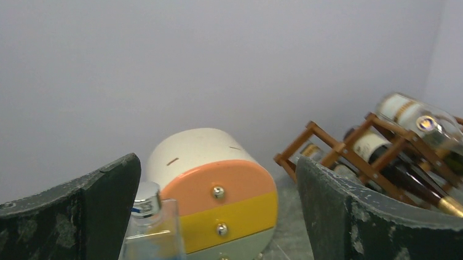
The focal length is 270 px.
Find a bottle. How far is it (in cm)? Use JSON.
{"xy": [417, 116], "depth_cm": 54.8}
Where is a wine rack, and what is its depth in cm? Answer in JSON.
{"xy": [407, 142], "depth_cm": 52.2}
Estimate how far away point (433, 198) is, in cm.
47.7
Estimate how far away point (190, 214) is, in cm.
42.7
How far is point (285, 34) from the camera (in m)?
0.626
